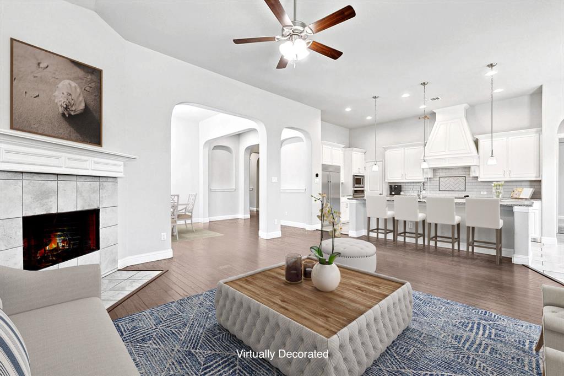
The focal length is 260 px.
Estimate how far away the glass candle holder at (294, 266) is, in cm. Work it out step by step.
Edges: (293, 253), (293, 283)
Real size ≈ 24.1 cm
Apparent size = 283 - 253 = 30 px
Distance from the camera = focal length × real size / apparent size = 260 × 24.1 / 30 = 208.9 cm
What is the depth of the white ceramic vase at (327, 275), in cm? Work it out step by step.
Edges: (311, 277), (341, 277)
Real size ≈ 21.6 cm
Apparent size = 341 - 311 = 30 px
Distance from the camera = focal length × real size / apparent size = 260 × 21.6 / 30 = 187.2 cm
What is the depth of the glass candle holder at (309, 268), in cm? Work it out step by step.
Edges: (308, 258), (308, 279)
Real size ≈ 17.6 cm
Apparent size = 279 - 258 = 21 px
Distance from the camera = focal length × real size / apparent size = 260 × 17.6 / 21 = 217.9 cm
